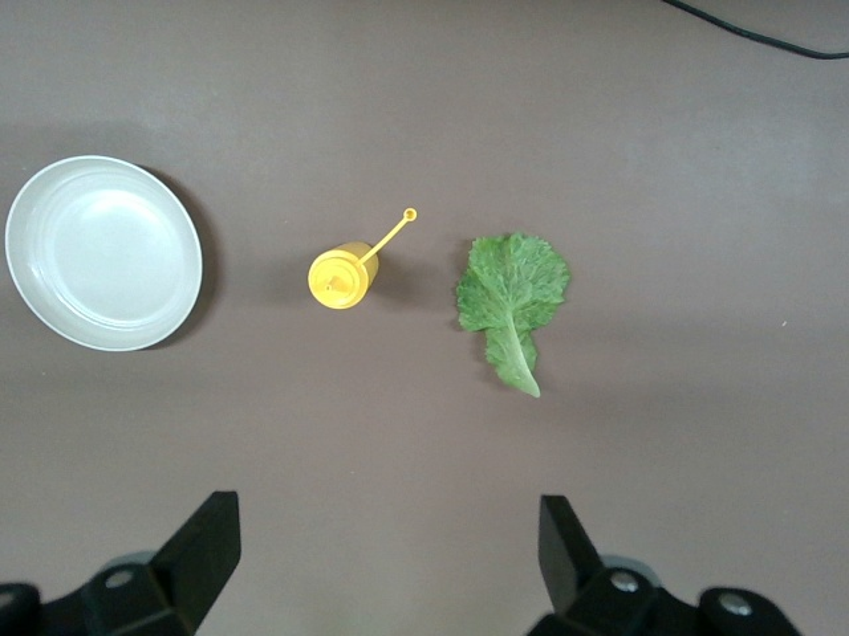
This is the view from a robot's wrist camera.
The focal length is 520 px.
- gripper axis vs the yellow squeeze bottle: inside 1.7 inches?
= No
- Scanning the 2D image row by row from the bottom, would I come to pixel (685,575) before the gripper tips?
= Yes
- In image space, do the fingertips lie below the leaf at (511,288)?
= Yes
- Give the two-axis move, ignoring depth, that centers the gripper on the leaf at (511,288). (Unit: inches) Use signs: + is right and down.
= [4.0, -2.0]
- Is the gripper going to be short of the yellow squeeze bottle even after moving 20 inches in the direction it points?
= No
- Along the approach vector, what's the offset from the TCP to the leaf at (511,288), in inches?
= 14.8
